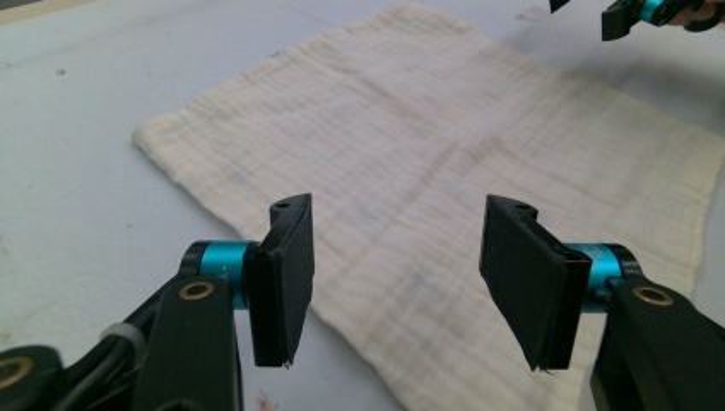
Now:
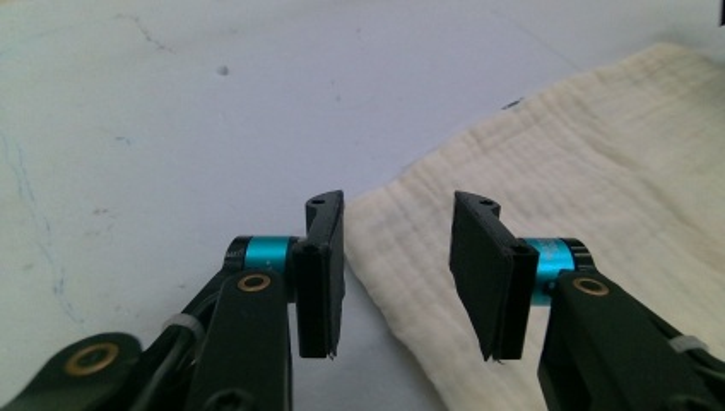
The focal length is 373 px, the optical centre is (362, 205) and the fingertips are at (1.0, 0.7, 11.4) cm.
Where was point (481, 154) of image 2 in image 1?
[249, 86]
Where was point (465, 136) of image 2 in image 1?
[237, 77]
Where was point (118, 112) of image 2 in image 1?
out of view
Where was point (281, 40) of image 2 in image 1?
[107, 47]
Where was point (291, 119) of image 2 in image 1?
[112, 90]
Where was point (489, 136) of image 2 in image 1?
[255, 74]
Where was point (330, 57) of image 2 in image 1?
[145, 51]
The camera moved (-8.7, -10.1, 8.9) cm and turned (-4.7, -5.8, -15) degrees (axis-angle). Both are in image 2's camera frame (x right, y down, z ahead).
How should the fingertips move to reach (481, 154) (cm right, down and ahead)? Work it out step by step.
In image 1: (249, 86)
Lens distortion: small
Without the rotation = (249, 86) rotated by (4.7, 5.8, 15) degrees = (324, 34)
Shift in x = 324 − 481 = -157 px
Pixels from centre = 324 − 362 = -38 px
Depth = (focal length × move right − pixels from centre × move ahead) / shift = (373 × (-8.7) − (-38) × 8.9) / (-157) = (-3245.1 − (-338.2)) / (-157) = -2906.9 / (-157) = 18.5 cm
Right of the camera = (x − centre x) × depth / focal length = (481 − 362) × 18.5 / 373 = 5.9 cm
Down from the camera = (y − centre y) × depth / focal length = (154 − 205) × 18.5 / 373 = -2.5 cm
From the fingertips = (right, down, depth) − fingertips = (5.9, -2.5, 18.5) − (1.0, 0.7, 11.4) = (4.9, -3.2, 7.1) cm
Between the fingers? no
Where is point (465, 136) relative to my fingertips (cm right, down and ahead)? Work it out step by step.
In image 1: (237, 77)
Lens distortion: small
Without the rotation = (237, 77) rotated by (4.7, 5.8, 15) degrees = (315, 22)
Shift in x = 315 − 465 = -150 px
Pixels from centre = 315 − 362 = -47 px
Depth = (focal length × move right − pixels from centre × move ahead) / shift = (373 × (-8.7) − (-47) × 8.9) / (-150) = (-3245.1 − (-418.3)) / (-150) = -2826.8 / (-150) = 18.8 cm
Right of the camera = (x − centre x) × depth / focal length = (465 − 362) × 18.8 / 373 = 5.2 cm
Down from the camera = (y − centre y) × depth / focal length = (136 − 205) × 18.8 / 373 = -3.5 cm
From the fingertips = (right, down, depth) − fingertips = (5.2, -3.5, 18.8) − (1.0, 0.7, 11.4) = (4.2, -4.2, 7.4) cm
Between the fingers? no
